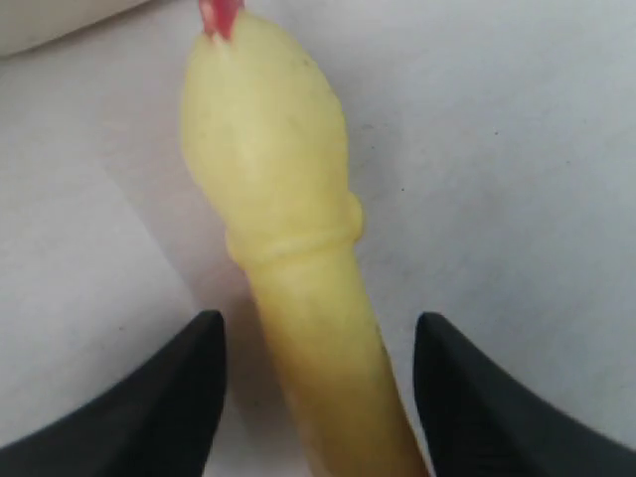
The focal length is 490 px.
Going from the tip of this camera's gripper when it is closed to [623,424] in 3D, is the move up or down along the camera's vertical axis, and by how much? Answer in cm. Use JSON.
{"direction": "down", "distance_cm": 3.4}

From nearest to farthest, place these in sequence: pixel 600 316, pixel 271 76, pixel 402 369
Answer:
pixel 271 76
pixel 402 369
pixel 600 316

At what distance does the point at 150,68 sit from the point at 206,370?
89mm

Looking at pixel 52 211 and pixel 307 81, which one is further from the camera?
pixel 52 211

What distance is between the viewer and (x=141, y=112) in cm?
13.8

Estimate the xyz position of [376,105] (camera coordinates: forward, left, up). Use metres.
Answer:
(0.159, -0.019, 0.036)

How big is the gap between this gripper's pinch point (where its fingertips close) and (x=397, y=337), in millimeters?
32

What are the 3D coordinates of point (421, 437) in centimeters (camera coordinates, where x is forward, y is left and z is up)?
(13.2, -2.8, -6.0)

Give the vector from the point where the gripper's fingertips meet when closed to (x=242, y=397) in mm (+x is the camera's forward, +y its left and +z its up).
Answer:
(8, 21, -15)

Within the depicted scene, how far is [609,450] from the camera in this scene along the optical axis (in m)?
0.065

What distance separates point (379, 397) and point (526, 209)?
0.321 feet

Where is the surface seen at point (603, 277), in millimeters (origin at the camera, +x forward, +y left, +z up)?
(166, -97, -21)

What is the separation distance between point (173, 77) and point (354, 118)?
2.21 inches

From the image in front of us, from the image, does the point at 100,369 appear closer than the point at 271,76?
No

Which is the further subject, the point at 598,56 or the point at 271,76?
the point at 598,56

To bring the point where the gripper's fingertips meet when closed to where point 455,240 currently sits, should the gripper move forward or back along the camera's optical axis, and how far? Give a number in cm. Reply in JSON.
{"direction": "forward", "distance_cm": 3.5}

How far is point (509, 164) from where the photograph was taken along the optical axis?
16.7 cm

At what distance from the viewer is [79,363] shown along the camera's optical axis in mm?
119

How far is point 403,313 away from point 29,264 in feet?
0.329

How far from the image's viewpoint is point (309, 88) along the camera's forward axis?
0.331 feet

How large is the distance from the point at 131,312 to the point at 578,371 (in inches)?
5.33

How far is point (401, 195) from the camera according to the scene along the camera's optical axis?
0.154 metres

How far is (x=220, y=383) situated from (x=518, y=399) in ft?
0.210

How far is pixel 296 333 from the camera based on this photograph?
0.095 m

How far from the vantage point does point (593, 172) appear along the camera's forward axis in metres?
0.177

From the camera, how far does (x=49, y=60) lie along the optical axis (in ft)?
0.441

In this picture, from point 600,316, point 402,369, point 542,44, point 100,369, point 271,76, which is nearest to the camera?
point 271,76
